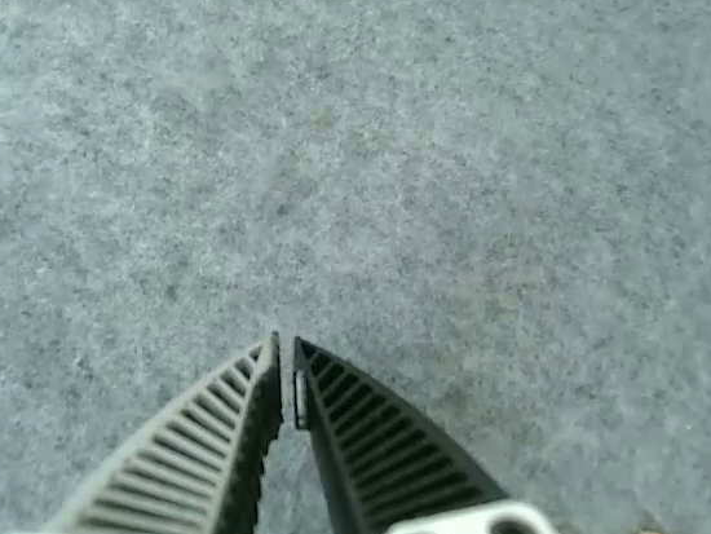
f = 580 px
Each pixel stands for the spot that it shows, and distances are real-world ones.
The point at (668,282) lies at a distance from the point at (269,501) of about 0.161 metres.
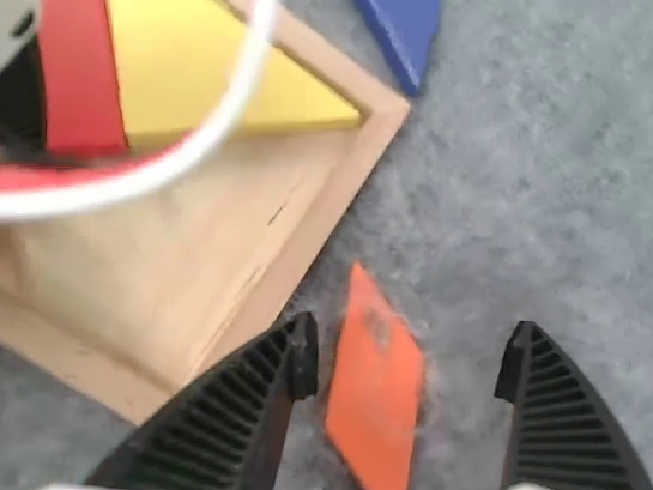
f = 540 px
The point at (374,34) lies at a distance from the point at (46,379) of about 0.145 metres.
